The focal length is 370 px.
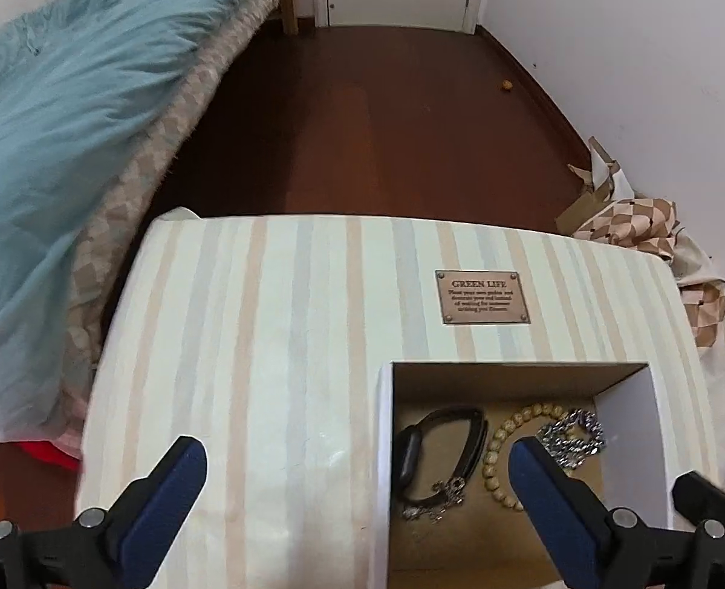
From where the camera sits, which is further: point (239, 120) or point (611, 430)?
point (239, 120)

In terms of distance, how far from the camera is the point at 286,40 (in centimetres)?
162.6

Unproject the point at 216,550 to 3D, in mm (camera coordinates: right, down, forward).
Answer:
(-94, 162, 183)

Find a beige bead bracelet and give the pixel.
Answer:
(498, 465)

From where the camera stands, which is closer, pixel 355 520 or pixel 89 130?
pixel 355 520

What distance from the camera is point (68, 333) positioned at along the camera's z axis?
0.889ft

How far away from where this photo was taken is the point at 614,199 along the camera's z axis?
0.72 meters

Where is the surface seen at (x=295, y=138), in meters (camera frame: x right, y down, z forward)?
(-0.210, -0.504, 1.103)

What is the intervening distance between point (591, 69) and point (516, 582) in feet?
4.59

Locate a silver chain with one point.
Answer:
(574,435)

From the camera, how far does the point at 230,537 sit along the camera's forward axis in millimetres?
189

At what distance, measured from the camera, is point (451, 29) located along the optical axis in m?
1.77

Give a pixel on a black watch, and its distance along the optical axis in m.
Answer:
(432,453), 0.221 m

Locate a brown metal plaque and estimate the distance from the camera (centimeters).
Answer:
(481, 297), 28.6 centimeters

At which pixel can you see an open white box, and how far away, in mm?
(383,465), 155 mm

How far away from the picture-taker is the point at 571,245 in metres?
0.32

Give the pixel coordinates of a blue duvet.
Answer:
(20, 193)

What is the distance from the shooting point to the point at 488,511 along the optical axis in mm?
201

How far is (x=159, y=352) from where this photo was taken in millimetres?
254

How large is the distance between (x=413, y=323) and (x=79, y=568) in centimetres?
25.2

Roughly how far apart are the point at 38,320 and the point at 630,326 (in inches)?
20.32

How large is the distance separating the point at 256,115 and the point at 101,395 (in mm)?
1208

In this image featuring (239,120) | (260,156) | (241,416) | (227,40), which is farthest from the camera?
(239,120)
